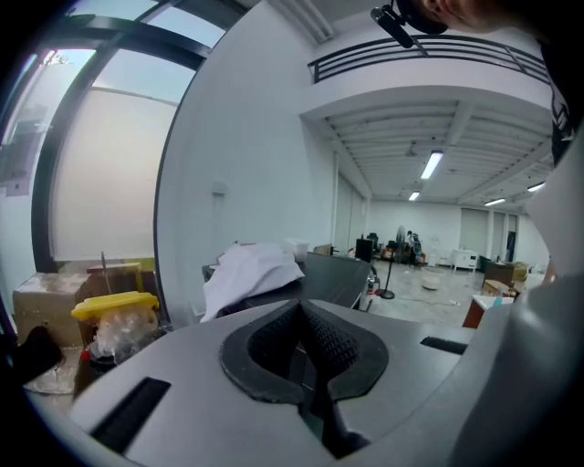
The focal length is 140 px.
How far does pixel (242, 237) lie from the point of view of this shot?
about 106 cm

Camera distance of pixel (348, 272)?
about 53 cm

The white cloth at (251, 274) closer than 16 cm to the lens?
no

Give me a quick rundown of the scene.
A fisheye view over a gripper with dark textured jaws, inside a large white-walled room with a railed upper level. Cardboard boxes and a yellow item sit by the windows on the left, and a crumpled white sheet lies on a dark surface in the middle. The far end of the room has assorted equipment and furniture, and part of a person shows at the top right.

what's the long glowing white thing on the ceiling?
A fluorescent-style light fixture

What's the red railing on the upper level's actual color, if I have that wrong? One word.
Black

